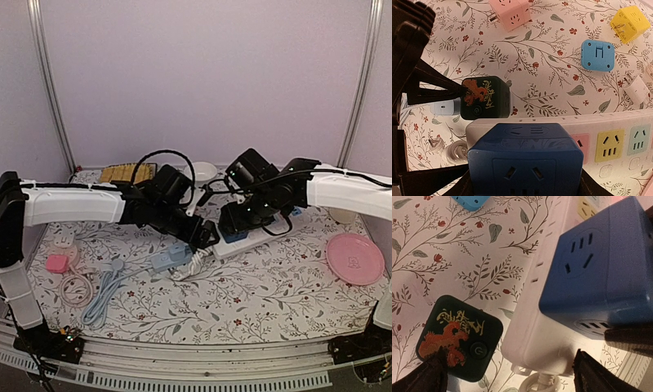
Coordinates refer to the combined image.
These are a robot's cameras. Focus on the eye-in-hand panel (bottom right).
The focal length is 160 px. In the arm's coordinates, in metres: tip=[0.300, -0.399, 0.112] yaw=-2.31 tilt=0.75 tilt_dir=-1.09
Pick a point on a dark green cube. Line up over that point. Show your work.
Dark green cube: pixel (460, 343)
Going straight down, the gripper lands at: (510, 361)
Gap right in the picture ≈ -0.031 m
Gap up in the picture ≈ 0.009 m
Picture right, in the arm's axes = (cos(yaw), sin(yaw)) = (cos(-2.31), sin(-2.31)) = (-0.674, -0.739)
Picture up, in the arm's axes = (-sin(yaw), cos(yaw)) = (0.739, -0.674)
Move = gap right · picture right + gap up · picture up = -0.031 · (-0.674, -0.739) + 0.009 · (0.739, -0.674) = (0.028, 0.017) m
Target = tip + move = (0.300, -0.399) + (0.028, 0.017) = (0.328, -0.382) m
Distance to move = √(0.028² + 0.017²) = 0.033 m
Already lined up (within 0.02 m)? 0.033 ≥ 0.02, so no
